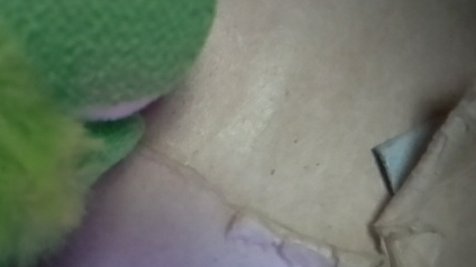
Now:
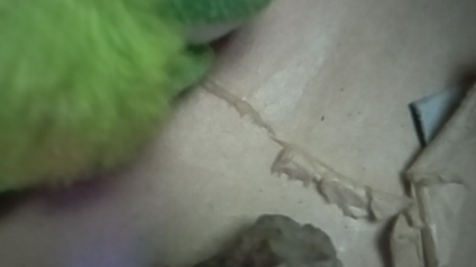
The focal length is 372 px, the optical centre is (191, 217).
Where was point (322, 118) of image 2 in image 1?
[276, 174]
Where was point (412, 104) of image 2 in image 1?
[375, 149]
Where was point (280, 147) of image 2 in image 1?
[231, 211]
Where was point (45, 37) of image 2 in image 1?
out of view
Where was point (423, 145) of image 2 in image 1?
[391, 193]
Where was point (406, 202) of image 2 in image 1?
[377, 260]
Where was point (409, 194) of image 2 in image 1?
[379, 249]
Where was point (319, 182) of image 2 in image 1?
[279, 246]
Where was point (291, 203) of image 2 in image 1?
out of view
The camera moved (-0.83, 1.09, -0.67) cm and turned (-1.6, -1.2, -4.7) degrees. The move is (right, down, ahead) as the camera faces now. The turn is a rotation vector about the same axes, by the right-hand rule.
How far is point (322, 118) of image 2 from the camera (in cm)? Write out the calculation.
In image 1: (276, 174)
Lens distortion: small
With the camera's turn undone = (276, 174) rotated by (1.6, 1.2, 4.7) degrees = (288, 171)
Parallax in y = 171 - 118 = 53 px
Pixels from centre = 171 - 217 = -46 px
Depth = (focal length * move down - pixels from centre * move ahead) / parallax = (372 * 1.09 - (-46) * (-0.67)) / 53 = (405.48 - 30.82) / 53 = 374.66 / 53 = 7.1 cm
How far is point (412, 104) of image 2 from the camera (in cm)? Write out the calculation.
In image 1: (375, 149)
Lens distortion: too large to triangulate
Depth: about 7.0 cm
